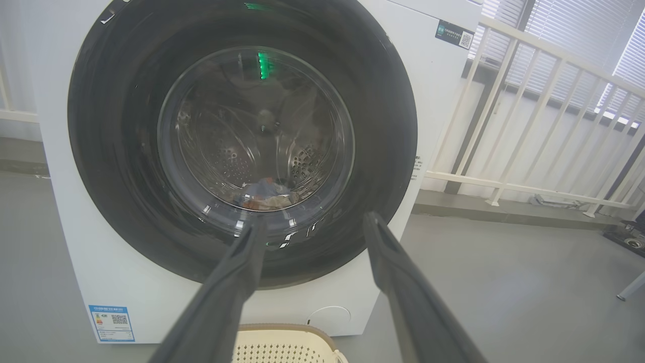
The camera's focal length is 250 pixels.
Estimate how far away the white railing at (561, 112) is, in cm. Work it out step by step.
True size ≈ 92.5 cm
Edge pixels: (533, 194), (580, 60)
Apparent size = √((580 - 533)² + (194 - 60)²) = 142 px
Depth = focal length × true size / apparent size = 250 × 92.5 / 142 = 162.9 cm
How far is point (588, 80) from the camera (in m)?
1.551
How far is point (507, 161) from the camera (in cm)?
174.8
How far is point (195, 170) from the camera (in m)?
0.391
